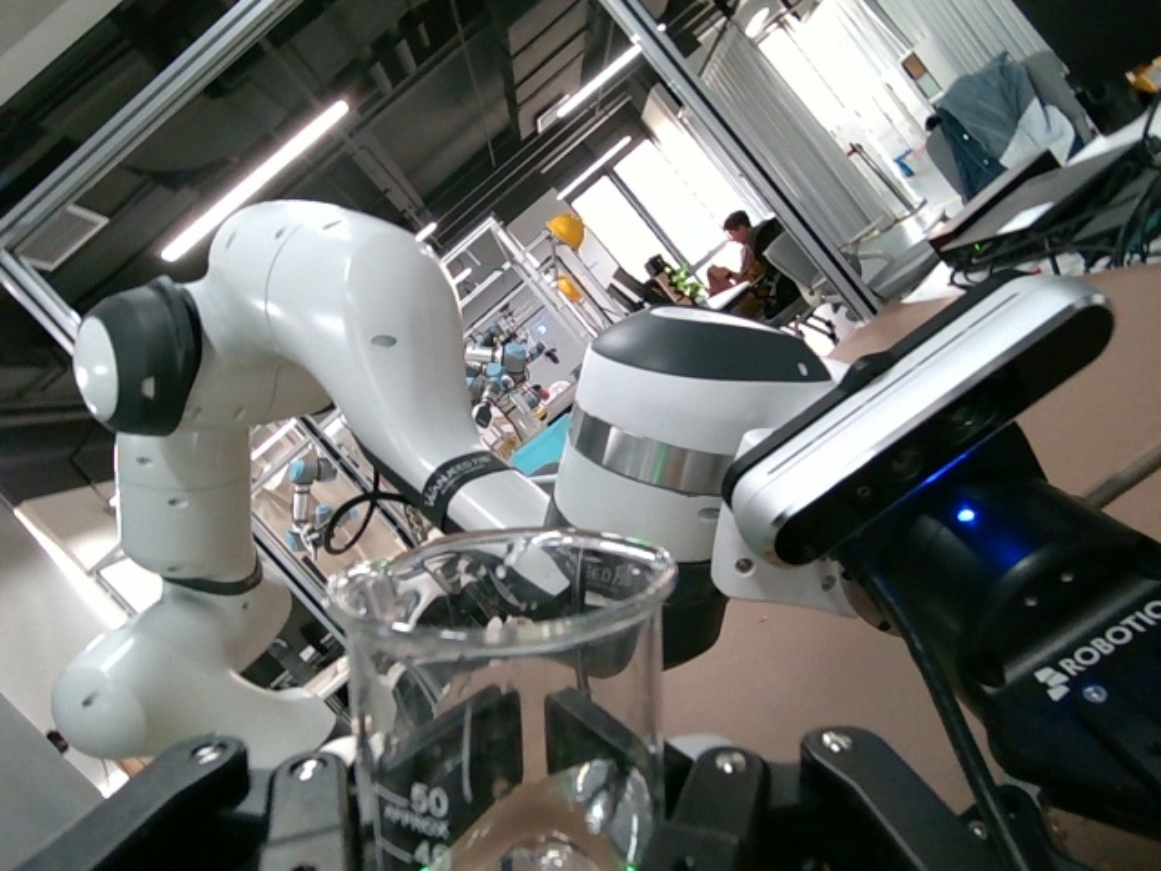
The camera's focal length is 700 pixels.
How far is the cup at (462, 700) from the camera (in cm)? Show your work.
Real size: about 4.5 cm
Edges: (351, 700), (659, 700)
Size in the image = 659 - 351 = 308 px
Depth = focal length * real size / size in the image = 700 * 4.5 / 308 = 10.2 cm
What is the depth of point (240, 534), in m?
0.627
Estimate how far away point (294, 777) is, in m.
0.107
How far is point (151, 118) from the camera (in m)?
1.238
